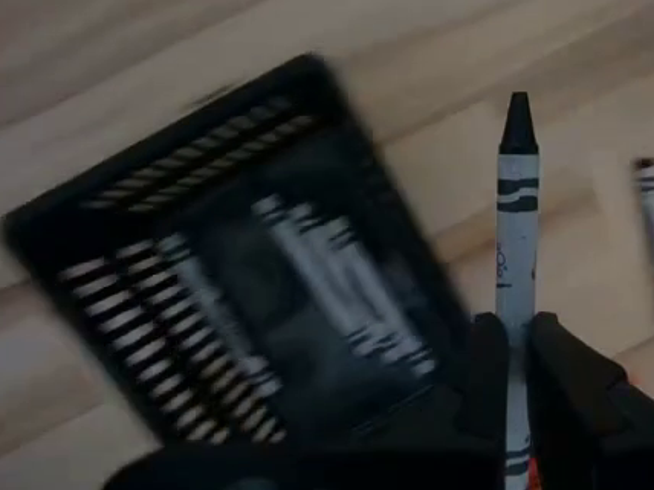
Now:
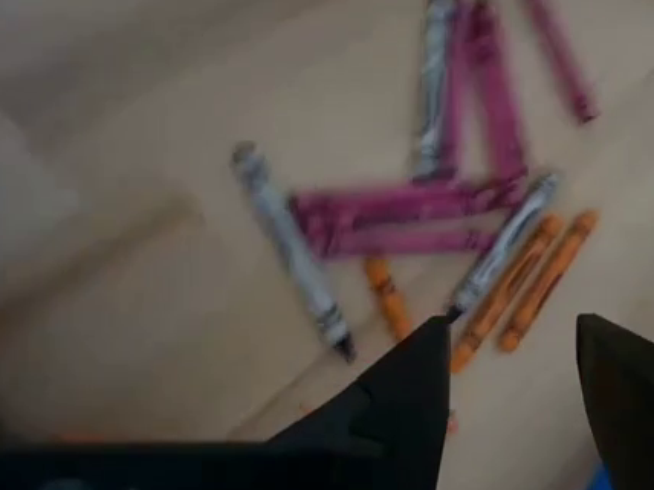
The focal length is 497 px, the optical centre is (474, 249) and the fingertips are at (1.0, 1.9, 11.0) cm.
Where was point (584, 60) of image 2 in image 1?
out of view
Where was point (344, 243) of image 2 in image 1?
out of view
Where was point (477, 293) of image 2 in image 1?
out of view
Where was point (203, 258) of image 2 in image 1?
[595, 242]
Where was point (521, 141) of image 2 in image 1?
out of view
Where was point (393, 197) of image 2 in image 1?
out of view
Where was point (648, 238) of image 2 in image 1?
out of view
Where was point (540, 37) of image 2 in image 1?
out of view
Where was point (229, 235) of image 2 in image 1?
[617, 228]
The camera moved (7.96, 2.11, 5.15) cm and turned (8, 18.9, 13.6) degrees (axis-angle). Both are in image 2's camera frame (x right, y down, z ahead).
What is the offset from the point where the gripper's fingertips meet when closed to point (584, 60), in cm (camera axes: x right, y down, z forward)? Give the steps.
Same point in image 1: out of view, so can't triangulate
Depth ≈ 26.0 cm
Right of the camera = (x − centre x) × depth ÷ focal length = (584 − 474) × 26.0 ÷ 497 = 5.8 cm
Down from the camera = (y − centre y) × depth ÷ focal length = (60 − 249) × 26.0 ÷ 497 = -9.9 cm
From the fingertips = (right, down, depth) − fingertips = (5.8, -9.9, 26.0) − (1.0, 1.9, 11.0) = (4.8, -11.8, 15.0) cm
If I closed now, would that point be between the fingertips? no
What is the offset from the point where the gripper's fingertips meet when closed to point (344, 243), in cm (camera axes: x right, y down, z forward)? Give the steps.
Same point in image 1: out of view, so can't triangulate
Depth ≈ 19.7 cm
Right of the camera = (x − centre x) × depth ÷ focal length = (344 − 474) × 19.7 ÷ 497 = -5.2 cm
Down from the camera = (y − centre y) × depth ÷ focal length = (243 − 249) × 19.7 ÷ 497 = -0.2 cm
From the fingertips = (right, down, depth) − fingertips = (-5.2, -0.2, 19.7) − (1.0, 1.9, 11.0) = (-6.2, -2.1, 8.7) cm
If I closed now, would that point be between the fingertips? no
